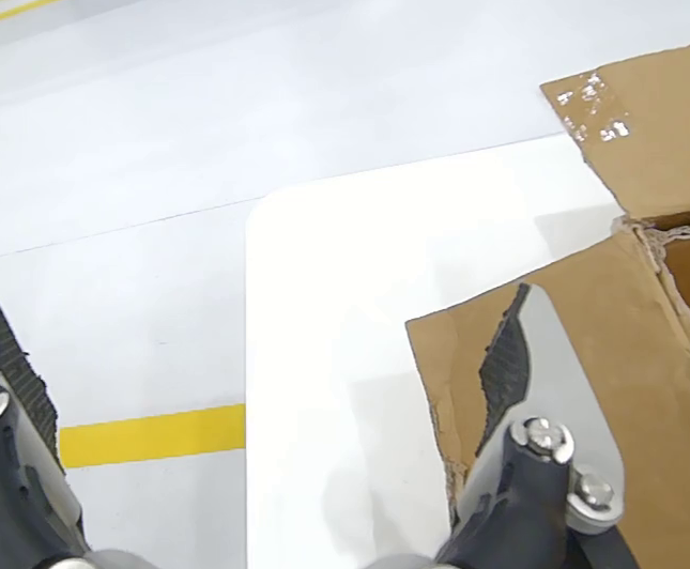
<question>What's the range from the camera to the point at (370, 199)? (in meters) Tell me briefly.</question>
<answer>The point at (370, 199) sits about 0.50 m away.</answer>
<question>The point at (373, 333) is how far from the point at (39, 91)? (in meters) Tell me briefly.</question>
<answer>Looks like 2.13 m.</answer>
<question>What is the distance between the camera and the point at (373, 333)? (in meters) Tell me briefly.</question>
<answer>The depth is 0.42 m.</answer>
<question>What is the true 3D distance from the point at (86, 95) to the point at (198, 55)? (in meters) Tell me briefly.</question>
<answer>Estimated: 0.47 m.</answer>
